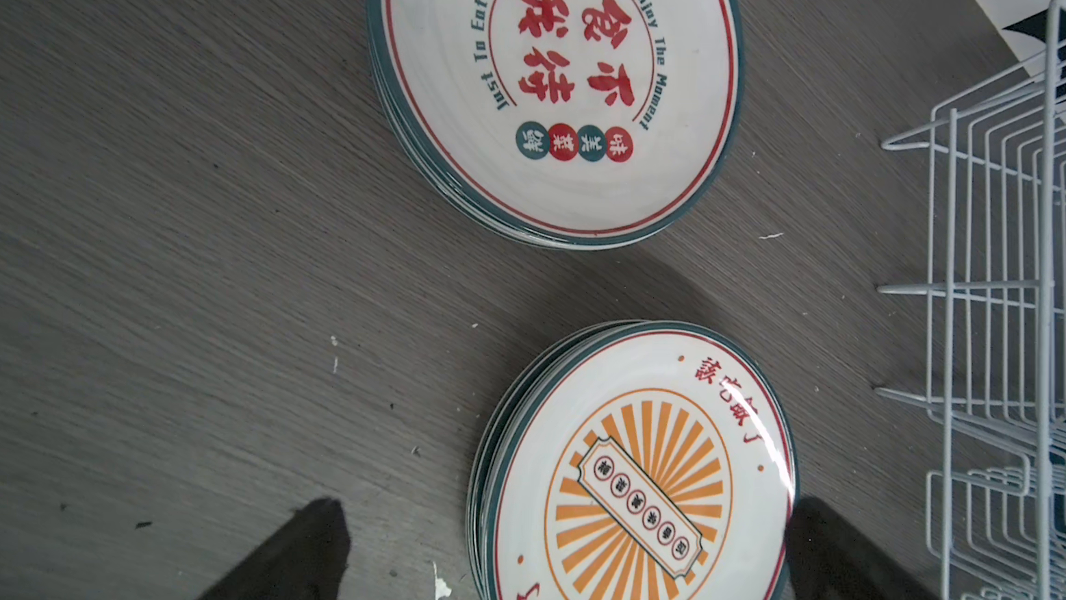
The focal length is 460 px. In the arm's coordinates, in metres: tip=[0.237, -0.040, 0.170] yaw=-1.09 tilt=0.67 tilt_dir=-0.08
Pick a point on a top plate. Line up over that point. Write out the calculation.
Top plate: pixel (554, 19)
Going straight down, the gripper lands at: (439, 398)
Gap right in the picture ≈ 0.048 m
Gap up in the picture ≈ 0.181 m
Picture right, in the arm's axes = (cos(yaw), sin(yaw)) = (cos(-1.09), sin(-1.09)) = (0.462, -0.887)
Picture up, in the arm's axes = (-sin(yaw), cos(yaw)) = (0.887, 0.462)
Move = gap right * picture right + gap up * picture up = 0.048 * (0.462, -0.887) + 0.181 * (0.887, 0.462) = (0.183, 0.041) m
Goal = tip + move = (0.237, -0.040) + (0.183, 0.041) = (0.420, 0.001) m
Length of the move = sqrt(0.183^2 + 0.041^2) = 0.188 m
Lined up before the move (within 0.02 m)? 0.188 >= 0.02, so no
